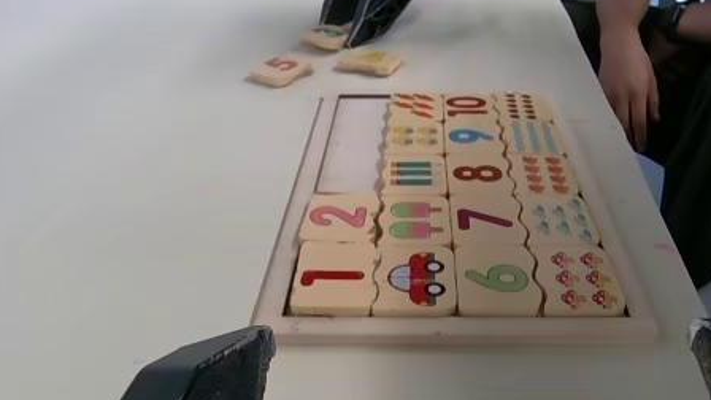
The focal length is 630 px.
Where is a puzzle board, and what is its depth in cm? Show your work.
Pixel: (448, 223)
Endpoints: (284, 218), (610, 218)
Apparent size = 610 - 284 = 326 px
Actual size ≈ 13.5 cm
Depth = focal length · actual size / apparent size = 630 · 13.5 / 326 = 26.1 cm
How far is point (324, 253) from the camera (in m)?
0.234
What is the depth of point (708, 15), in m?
0.878
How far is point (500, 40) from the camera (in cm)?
44.0
